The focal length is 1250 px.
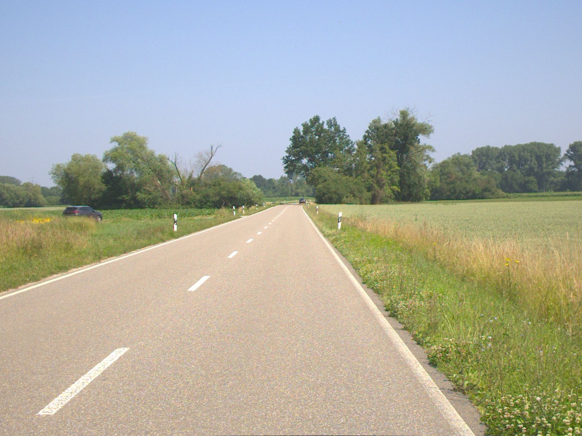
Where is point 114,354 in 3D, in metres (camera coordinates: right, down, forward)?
(-1.75, 1.34, 12.33)

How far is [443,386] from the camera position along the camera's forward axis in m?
10.2

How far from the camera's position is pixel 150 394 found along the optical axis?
382 inches

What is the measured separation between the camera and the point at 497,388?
9859 mm

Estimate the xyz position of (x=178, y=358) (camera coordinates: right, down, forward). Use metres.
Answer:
(-1.08, 1.34, 12.00)

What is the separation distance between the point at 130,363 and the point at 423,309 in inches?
173

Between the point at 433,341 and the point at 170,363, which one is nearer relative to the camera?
the point at 170,363

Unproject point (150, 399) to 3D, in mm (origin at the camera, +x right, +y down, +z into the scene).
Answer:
(-1068, 1375, 9517)

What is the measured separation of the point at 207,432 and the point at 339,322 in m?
7.25

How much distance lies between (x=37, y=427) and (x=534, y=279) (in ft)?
39.0

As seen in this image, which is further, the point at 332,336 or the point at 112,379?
the point at 332,336

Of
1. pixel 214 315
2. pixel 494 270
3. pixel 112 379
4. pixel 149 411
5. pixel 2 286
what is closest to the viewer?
pixel 149 411

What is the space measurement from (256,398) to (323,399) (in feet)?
1.67

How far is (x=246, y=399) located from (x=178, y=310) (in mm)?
7506

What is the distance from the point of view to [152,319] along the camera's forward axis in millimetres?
15697

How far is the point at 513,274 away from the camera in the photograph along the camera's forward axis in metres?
19.9

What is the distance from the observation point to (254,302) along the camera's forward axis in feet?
60.1

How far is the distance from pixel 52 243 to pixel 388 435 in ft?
86.7

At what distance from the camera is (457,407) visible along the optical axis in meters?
9.17

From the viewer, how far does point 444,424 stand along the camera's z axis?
8513 mm

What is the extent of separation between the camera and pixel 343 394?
9.80m

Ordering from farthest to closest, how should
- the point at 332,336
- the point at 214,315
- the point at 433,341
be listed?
the point at 214,315 > the point at 332,336 > the point at 433,341
